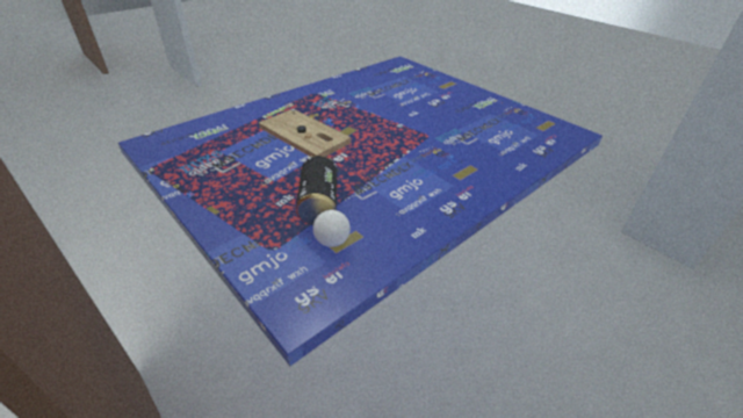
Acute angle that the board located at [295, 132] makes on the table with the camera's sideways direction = 42°
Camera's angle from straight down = 50°
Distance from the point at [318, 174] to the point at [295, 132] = 24.8 cm
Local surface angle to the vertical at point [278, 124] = 89°
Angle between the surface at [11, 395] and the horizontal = 90°
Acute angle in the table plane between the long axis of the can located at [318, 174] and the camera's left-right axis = 87°
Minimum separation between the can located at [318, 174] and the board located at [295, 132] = 8.0 cm
